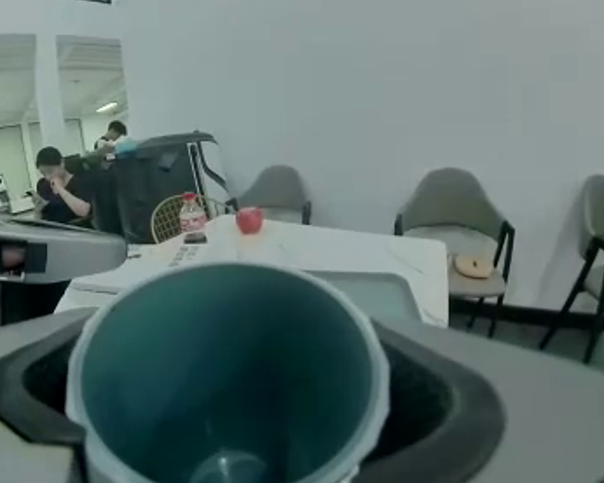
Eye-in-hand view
Which of the two, the surface at column 147, row 103 or the surface at column 395, row 267, is further from the camera? surface at column 147, row 103
How much further from the lens than the bottle seen at column 194, row 213 is the apple seen at column 250, row 222 (millimetres)? Number only. 134
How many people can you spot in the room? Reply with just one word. Two
Distance of the table seen at column 329, row 255 from the lens (millimetres)? Number only. 632
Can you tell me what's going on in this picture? A robot's gripper holds a blue-green cup close to the camera, in front of a white table with an apple and a bottle, with grey chairs and people in the background.
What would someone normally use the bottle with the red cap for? It is normally used for holding a drink.
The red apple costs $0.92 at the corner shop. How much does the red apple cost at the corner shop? It costs $0.92.
